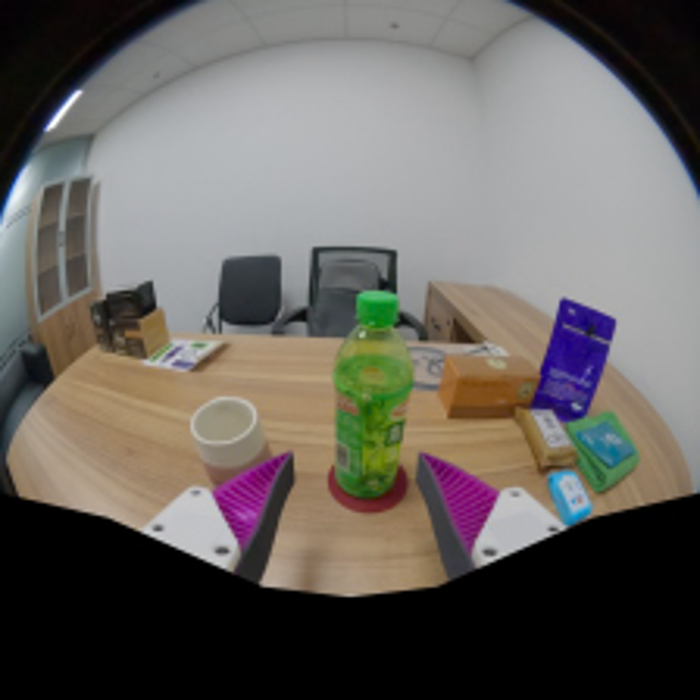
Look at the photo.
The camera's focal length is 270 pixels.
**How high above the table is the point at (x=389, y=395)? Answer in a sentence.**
It's 5.5 in up.

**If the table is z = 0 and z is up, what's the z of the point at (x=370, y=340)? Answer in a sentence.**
Its height is 6.9 in.

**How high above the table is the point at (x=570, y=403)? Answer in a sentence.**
It's 1.3 in up.

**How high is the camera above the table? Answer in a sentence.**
It's 10.0 in up.

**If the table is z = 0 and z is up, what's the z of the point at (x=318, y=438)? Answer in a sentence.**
It's 0.0 in up.

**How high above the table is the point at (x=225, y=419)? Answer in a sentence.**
It's 2.1 in up.

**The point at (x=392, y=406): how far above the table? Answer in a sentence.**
Its height is 5.1 in.

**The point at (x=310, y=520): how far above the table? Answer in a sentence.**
Its height is 0.0 in.

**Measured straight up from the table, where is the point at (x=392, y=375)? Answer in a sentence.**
Its height is 6.1 in.

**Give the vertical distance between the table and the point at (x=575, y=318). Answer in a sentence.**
Its height is 6.5 in.

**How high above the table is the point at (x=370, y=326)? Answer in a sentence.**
It's 7.3 in up.

